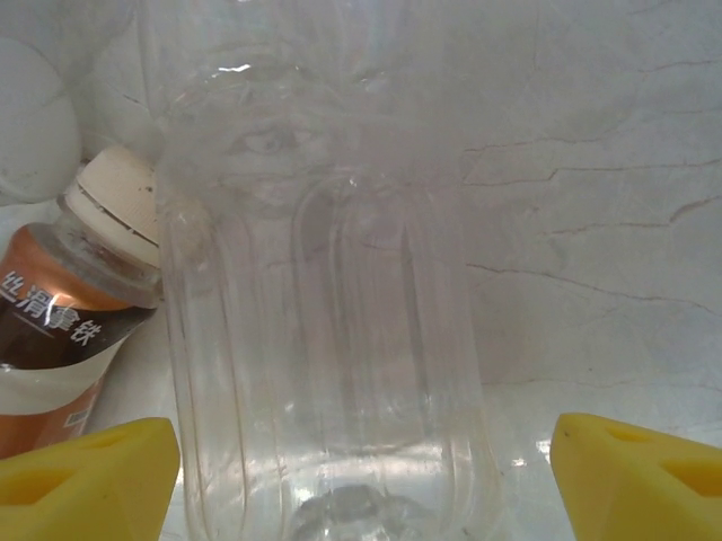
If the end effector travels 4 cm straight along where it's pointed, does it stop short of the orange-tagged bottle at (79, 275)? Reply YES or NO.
NO.
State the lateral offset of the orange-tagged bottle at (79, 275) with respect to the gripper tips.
65 mm left.
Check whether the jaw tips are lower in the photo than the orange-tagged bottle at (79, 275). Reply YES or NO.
YES.
